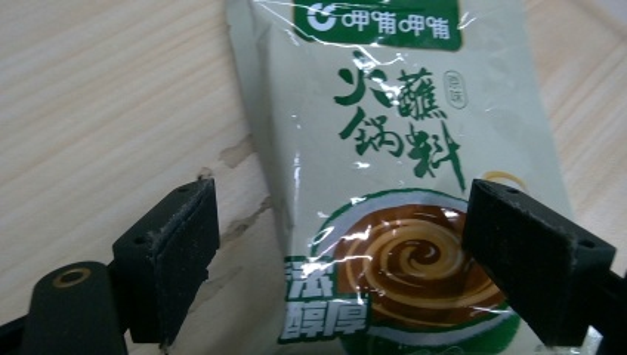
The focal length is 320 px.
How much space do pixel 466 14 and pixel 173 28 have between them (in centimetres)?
12.9

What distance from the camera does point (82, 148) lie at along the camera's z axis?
123mm

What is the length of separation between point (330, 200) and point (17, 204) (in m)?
0.113

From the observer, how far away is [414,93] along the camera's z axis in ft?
0.402

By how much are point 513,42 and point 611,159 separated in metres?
0.063

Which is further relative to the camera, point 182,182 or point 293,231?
point 182,182

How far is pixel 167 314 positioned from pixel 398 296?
6.1cm

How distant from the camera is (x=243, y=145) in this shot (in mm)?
125

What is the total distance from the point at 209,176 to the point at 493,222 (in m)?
0.094

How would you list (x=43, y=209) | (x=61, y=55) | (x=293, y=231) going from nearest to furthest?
(x=293, y=231) → (x=43, y=209) → (x=61, y=55)

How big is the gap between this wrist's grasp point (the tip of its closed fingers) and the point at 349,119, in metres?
0.028

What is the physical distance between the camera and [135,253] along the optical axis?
0.060m

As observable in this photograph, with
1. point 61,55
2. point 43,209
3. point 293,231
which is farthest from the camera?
point 61,55

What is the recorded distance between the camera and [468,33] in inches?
5.43

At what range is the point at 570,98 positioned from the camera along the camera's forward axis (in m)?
0.137

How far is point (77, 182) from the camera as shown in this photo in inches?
4.66

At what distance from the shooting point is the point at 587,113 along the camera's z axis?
0.445 feet

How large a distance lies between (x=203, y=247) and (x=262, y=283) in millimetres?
35

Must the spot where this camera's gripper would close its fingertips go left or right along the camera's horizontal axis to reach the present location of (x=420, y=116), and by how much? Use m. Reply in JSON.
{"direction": "right", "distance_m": 0.030}

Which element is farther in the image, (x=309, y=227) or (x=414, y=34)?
(x=414, y=34)

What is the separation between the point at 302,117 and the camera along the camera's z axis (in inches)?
4.39

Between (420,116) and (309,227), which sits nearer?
(309,227)

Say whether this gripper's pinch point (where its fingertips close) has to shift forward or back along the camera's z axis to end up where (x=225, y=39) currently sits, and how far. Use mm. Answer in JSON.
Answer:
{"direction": "forward", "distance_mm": 27}

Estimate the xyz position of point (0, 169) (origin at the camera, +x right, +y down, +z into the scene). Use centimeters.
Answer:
(-11.7, -0.3, 11.9)

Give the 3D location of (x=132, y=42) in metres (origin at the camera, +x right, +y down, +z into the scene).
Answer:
(-0.079, -0.059, 0.139)

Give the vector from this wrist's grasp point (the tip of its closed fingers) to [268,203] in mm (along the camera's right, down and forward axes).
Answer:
(-26, 2, 5)

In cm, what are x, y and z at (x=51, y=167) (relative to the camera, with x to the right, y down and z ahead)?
(-9.9, -0.4, 12.0)
